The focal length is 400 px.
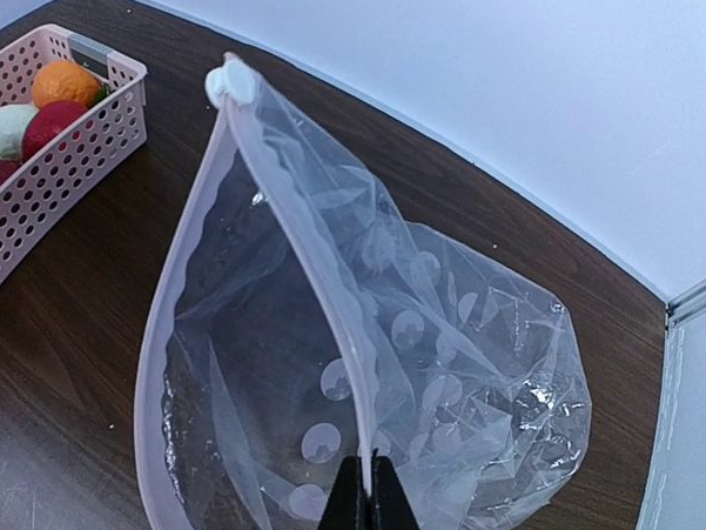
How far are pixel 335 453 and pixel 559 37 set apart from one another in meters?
0.423

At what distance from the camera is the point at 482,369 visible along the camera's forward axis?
0.300 metres

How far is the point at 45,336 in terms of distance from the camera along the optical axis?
0.793 ft

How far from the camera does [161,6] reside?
49.8 centimetres

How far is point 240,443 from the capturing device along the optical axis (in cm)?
25.0

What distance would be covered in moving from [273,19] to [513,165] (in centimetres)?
36.6

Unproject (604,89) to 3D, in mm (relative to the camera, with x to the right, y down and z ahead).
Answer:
(257, -180, 325)

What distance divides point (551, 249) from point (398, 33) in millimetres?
299

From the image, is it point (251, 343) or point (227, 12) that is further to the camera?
point (227, 12)

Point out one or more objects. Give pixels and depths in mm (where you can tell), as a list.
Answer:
- zip-top bag (456,370): 291 mm
- pink basket (74,159): 266 mm
- zipper (301,223)

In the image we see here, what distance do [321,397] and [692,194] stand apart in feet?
1.478

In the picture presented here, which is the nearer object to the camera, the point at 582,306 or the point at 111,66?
the point at 111,66

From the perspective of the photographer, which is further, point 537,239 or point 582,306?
point 537,239

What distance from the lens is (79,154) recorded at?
0.878 ft

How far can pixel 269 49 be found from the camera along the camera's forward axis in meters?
0.492

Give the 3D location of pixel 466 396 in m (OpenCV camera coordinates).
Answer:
(0.086, 0.100, 0.284)

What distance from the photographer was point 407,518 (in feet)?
0.210

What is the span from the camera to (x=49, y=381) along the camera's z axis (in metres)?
0.227
